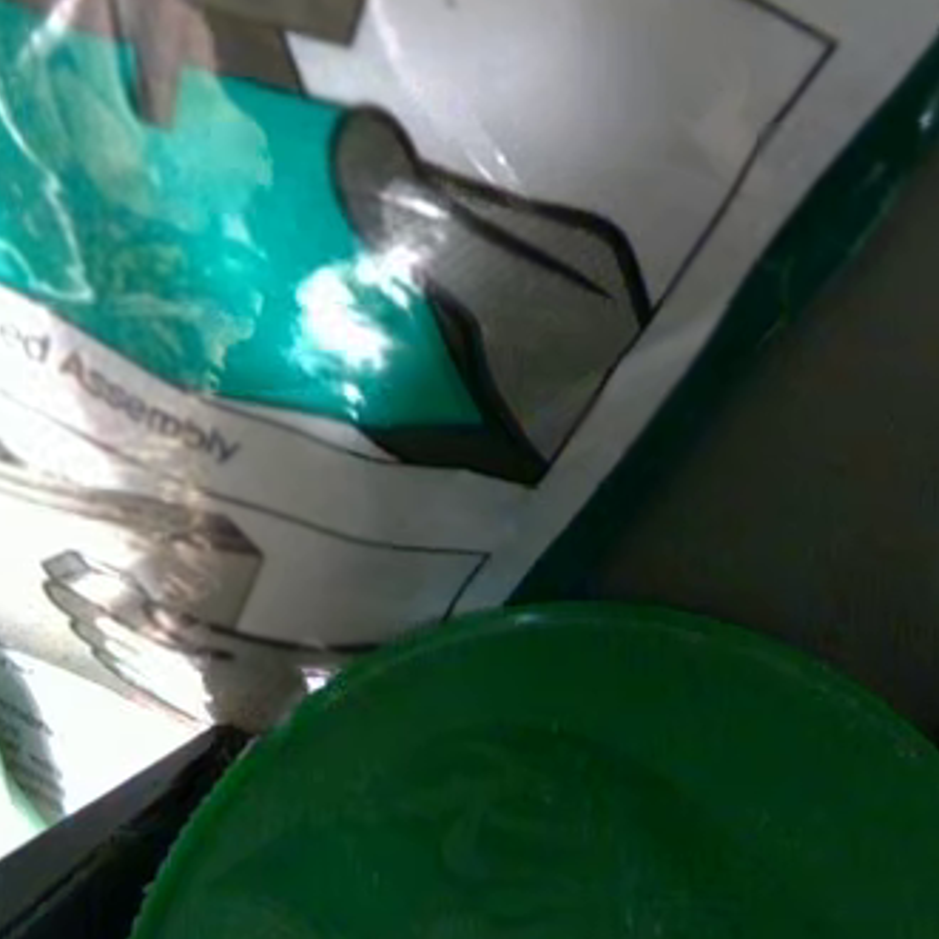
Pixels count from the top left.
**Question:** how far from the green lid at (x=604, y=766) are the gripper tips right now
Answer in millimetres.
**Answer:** The fingertips are 27 mm from the green lid at (x=604, y=766).

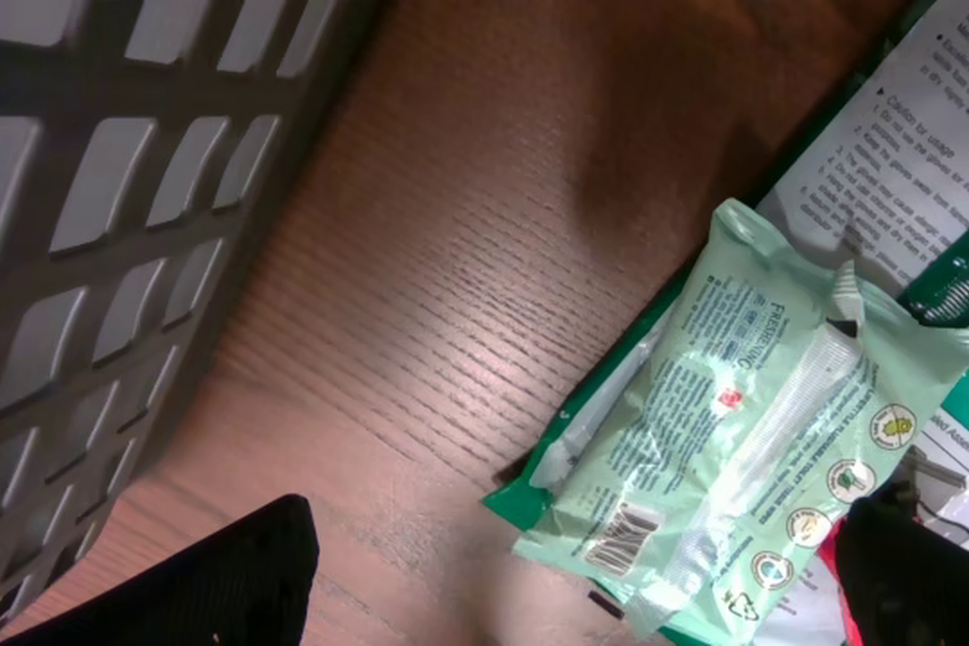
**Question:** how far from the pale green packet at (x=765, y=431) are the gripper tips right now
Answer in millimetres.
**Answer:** The fingertips are 89 mm from the pale green packet at (x=765, y=431).

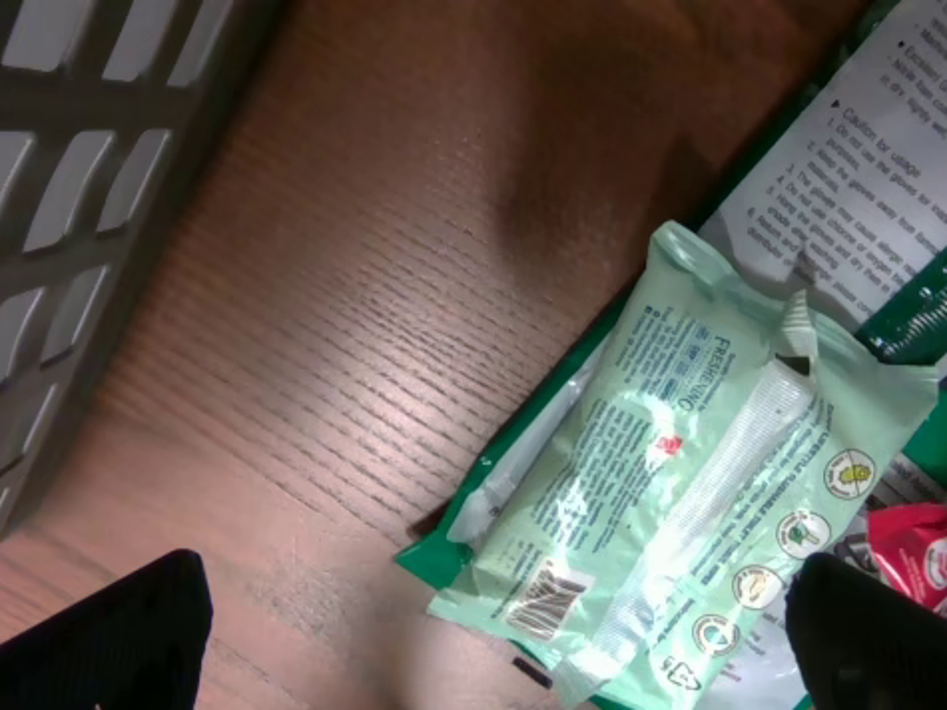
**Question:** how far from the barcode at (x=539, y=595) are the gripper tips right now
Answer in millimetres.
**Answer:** The fingertips are 90 mm from the barcode at (x=539, y=595).

